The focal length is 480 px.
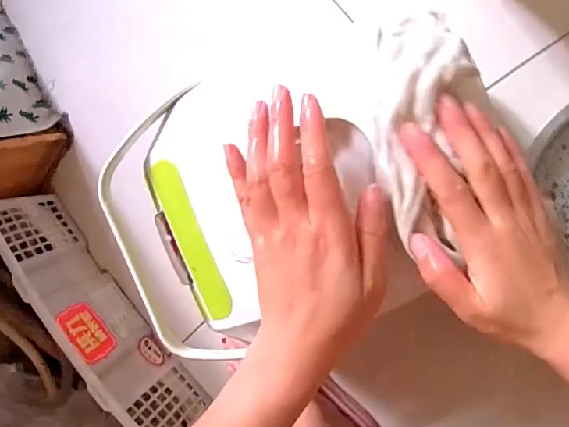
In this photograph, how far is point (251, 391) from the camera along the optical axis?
0.283 metres

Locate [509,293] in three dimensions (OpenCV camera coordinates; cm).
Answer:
(13.7, 4.8, 26.8)

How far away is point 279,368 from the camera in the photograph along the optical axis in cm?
28.0

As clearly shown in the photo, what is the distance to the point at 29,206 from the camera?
611 millimetres

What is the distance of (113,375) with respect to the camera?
54.5cm

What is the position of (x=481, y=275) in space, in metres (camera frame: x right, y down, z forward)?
(0.119, 0.037, 0.273)

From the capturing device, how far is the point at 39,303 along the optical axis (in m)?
0.522

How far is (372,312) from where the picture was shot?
0.941ft

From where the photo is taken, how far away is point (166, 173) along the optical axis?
39.1 centimetres

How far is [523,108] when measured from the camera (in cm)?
45.1

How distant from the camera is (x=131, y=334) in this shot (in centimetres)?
63.6
